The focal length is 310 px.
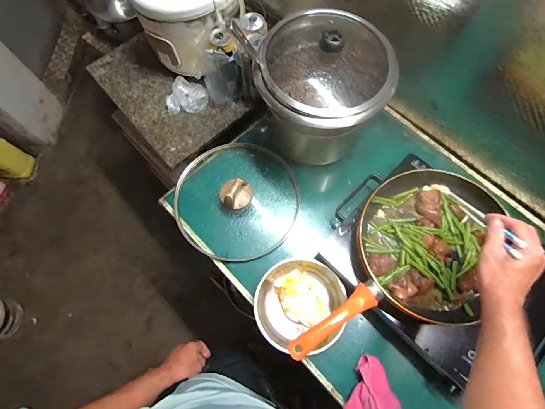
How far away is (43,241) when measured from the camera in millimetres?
1584

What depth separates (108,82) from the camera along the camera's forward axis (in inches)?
35.31

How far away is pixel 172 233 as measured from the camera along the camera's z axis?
157.7cm

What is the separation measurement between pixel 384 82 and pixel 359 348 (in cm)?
50.7

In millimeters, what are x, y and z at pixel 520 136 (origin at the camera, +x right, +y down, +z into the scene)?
(497, -137, 622)

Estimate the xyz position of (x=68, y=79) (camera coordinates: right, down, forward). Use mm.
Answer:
(-1218, -744, 1853)

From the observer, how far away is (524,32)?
1.815ft

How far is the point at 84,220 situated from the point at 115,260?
273 millimetres

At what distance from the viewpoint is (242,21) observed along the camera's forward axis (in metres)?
0.728

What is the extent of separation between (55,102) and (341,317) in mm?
1866

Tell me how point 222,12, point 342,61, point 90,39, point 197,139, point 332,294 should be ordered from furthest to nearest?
1. point 90,39
2. point 197,139
3. point 222,12
4. point 332,294
5. point 342,61

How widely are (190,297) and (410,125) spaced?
1.181 metres

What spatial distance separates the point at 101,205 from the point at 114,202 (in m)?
0.065

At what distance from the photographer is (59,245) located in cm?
158.2

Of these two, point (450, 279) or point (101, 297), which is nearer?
point (450, 279)

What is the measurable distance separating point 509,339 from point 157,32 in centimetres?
87.1

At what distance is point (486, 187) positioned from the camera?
29.54 inches

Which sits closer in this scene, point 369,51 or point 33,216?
point 369,51

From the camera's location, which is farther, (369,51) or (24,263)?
(24,263)

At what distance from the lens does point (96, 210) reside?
160.5 cm

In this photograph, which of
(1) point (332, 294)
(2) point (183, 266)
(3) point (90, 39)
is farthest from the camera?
(2) point (183, 266)

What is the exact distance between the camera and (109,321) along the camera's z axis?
148.4cm

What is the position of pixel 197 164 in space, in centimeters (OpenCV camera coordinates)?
(-18.4, -9.9, 76.0)
